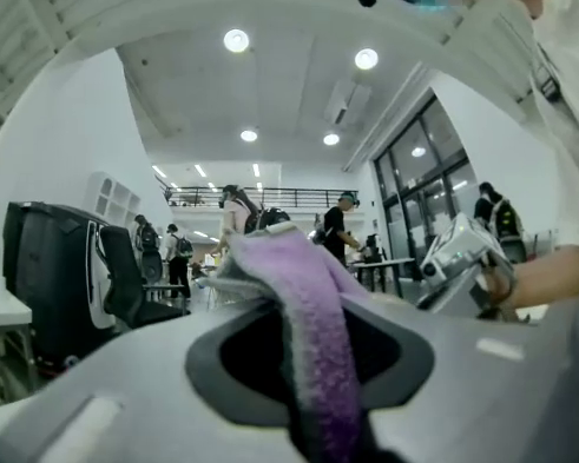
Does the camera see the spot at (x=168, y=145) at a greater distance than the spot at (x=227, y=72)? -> yes
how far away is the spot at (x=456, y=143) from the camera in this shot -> 2.66 meters
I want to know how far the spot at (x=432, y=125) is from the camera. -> 3.21 meters
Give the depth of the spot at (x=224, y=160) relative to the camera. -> 6.35 meters
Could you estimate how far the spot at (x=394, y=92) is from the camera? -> 3.57 meters
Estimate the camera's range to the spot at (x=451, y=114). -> 2.29 meters
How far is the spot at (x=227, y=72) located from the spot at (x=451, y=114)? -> 5.84 meters
